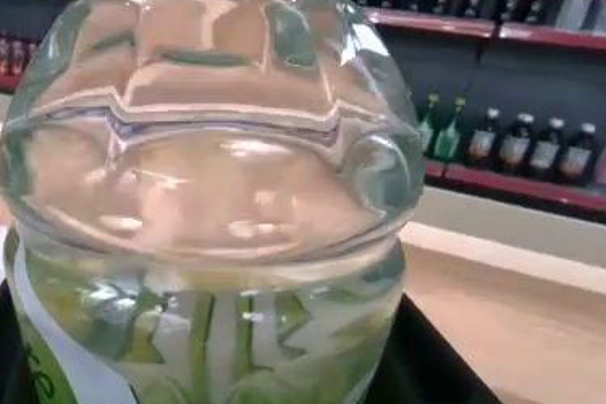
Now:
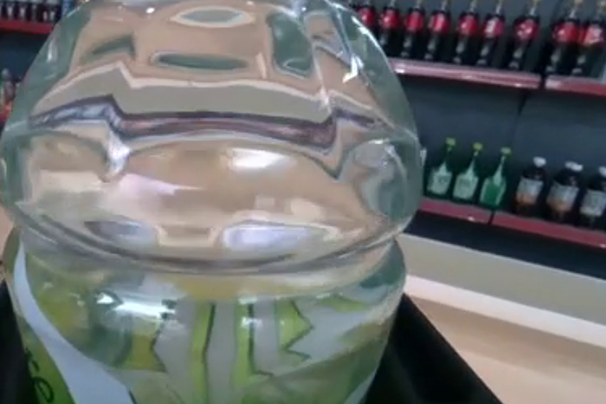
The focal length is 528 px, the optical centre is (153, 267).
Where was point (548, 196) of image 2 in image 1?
[500, 148]
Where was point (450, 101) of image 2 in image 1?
[407, 51]
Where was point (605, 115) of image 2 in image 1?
[558, 65]
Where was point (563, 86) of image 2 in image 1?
[520, 35]
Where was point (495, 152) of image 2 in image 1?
[450, 104]
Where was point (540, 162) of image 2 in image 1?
[493, 113]
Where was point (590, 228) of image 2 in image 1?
[539, 180]
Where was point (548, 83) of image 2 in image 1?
[503, 31]
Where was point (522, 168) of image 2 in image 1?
[476, 120]
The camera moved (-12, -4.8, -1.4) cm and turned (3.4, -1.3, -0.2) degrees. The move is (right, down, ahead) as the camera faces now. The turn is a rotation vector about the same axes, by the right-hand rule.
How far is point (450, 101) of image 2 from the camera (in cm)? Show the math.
Match in image 1: (407, 51)
Lens distortion: small
Corrected for the turn = (407, 51) rotated by (-3.4, 1.3, 0.2) degrees = (417, 85)
Shift in x = 417 - 450 = -33 px
Pixels from centre = 417 - 153 = 264 px
Depth = (focal length · move right - pixels from centre · move ahead) / shift = (528 · (-12) - 264 · (-1.4)) / (-33) = (-6336 - (-369.6)) / (-33) = -5966.4 / (-33) = 180.8 cm
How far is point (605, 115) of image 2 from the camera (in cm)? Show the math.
Match in image 1: (558, 65)
Lens distortion: small
Corrected for the turn = (558, 65) rotated by (-3.4, 1.3, 0.2) degrees = (569, 98)
Shift in x = 569 - 605 = -36 px
Pixels from centre = 569 - 153 = 416 px
Depth = (focal length · move right - pixels from centre · move ahead) / shift = (528 · (-12) - 416 · (-1.4)) / (-36) = (-6336 - (-582.4)) / (-36) = -5753.6 / (-36) = 159.8 cm
